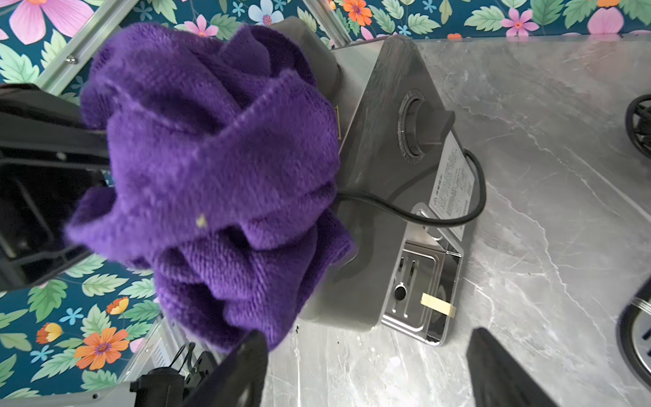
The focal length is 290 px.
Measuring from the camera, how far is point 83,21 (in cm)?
50.7

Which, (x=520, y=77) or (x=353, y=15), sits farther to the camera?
(x=353, y=15)

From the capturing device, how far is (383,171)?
0.653 feet

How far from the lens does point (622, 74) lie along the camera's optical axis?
0.334 metres

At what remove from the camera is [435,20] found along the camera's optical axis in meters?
0.539

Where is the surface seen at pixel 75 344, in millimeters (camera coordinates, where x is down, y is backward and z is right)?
(272, -703, -520)

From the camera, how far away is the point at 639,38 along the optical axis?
1.102 ft

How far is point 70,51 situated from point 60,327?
50.7cm

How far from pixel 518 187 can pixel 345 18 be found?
1.909 ft

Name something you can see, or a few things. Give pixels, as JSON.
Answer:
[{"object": "cloth", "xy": [209, 178]}]

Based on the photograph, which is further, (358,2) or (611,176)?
(358,2)

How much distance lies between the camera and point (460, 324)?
35.4 cm

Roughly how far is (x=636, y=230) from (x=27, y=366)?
40.33 inches

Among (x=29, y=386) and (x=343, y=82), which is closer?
(x=343, y=82)

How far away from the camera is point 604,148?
32.0 cm

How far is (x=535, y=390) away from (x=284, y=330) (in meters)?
0.090

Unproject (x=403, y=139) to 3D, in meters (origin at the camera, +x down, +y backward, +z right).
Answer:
(-0.045, -0.206, 0.059)

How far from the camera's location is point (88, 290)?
68.2cm
